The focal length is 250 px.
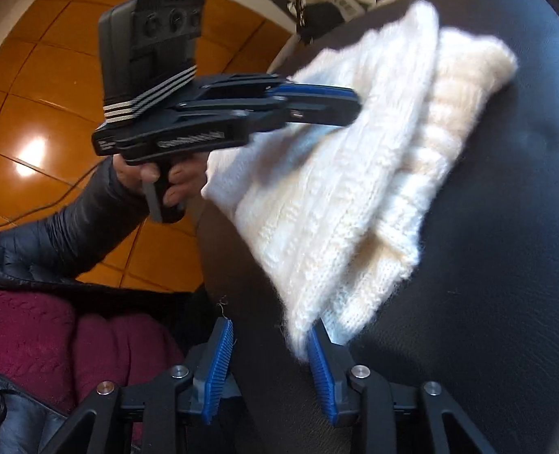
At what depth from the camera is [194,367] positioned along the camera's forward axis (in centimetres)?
7.1

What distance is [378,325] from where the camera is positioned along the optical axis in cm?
11.3

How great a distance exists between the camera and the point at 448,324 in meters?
0.084

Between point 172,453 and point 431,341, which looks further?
point 431,341

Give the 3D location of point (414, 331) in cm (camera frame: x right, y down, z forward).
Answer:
(6.3, 4.6, 9.6)

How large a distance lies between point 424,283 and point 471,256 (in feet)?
0.090

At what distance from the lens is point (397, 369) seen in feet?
0.302

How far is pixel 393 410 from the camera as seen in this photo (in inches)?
1.98

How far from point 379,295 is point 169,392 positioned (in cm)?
10.4

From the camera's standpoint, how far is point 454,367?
7.2 centimetres

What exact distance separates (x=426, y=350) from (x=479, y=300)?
32mm

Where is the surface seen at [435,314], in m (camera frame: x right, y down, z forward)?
(0.071, 0.037, 0.091)

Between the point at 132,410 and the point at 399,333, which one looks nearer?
the point at 132,410

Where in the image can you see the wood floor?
(49, 94)

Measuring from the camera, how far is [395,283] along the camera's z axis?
0.114 m

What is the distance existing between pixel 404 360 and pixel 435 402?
0.043 metres

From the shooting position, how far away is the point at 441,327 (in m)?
0.086
